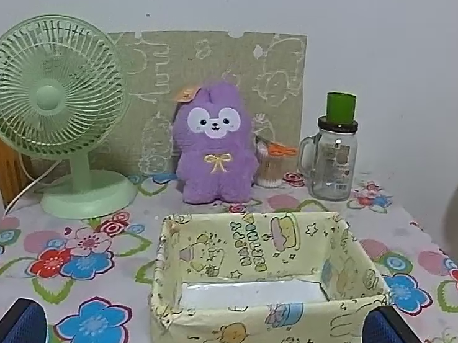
The span of the purple plush from edge to edge is 12.5cm.
The depth of the green lid is 59.6cm.
For the purple plush versus the yellow-green paper-covered box, closer to the camera is the yellow-green paper-covered box.
